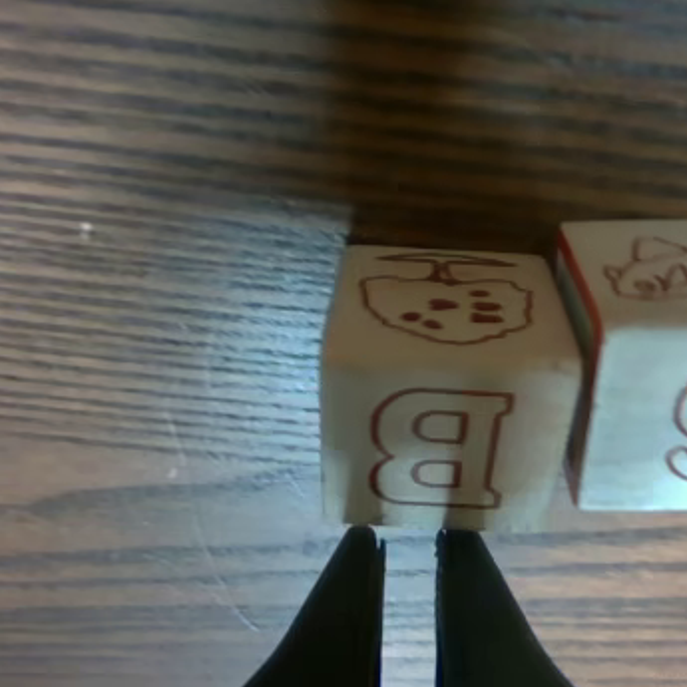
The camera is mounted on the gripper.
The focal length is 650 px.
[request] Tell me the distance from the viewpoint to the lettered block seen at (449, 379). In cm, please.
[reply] 7.1
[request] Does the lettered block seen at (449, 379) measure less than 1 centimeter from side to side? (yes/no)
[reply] no
